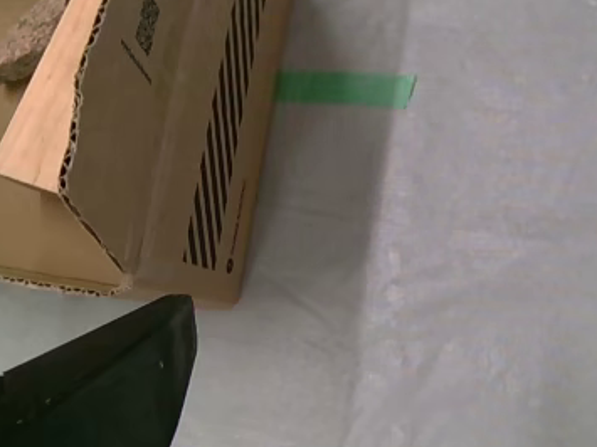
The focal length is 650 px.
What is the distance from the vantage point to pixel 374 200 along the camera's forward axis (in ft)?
1.122

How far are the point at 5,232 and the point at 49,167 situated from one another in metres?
0.074

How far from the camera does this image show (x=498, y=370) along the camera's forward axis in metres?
0.308

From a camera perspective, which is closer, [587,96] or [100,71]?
[100,71]

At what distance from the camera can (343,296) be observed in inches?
13.27

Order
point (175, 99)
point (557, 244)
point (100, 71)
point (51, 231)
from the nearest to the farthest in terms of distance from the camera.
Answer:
point (100, 71), point (175, 99), point (557, 244), point (51, 231)

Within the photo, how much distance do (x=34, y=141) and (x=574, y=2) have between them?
11.63 inches

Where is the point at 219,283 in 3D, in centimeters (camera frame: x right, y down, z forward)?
(-3.8, 2.9, 32.6)

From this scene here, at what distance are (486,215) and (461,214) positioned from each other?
1.3 cm

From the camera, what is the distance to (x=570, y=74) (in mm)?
324

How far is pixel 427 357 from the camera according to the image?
319 millimetres

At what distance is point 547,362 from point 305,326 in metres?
0.122

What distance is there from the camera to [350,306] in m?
0.335

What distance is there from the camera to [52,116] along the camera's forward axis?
1.168ft

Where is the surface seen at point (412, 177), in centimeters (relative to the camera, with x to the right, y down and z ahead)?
(6.0, -2.4, 33.9)

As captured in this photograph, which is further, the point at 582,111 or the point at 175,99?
the point at 582,111

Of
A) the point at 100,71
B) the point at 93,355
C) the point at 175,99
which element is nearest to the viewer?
the point at 93,355

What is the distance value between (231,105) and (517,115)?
146 millimetres

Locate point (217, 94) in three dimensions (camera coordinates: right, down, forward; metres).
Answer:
(-0.035, -0.057, 0.295)

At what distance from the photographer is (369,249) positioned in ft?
1.109

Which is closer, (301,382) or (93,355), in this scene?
(93,355)

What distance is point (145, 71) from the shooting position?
0.227 meters

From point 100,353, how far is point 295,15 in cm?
32.1
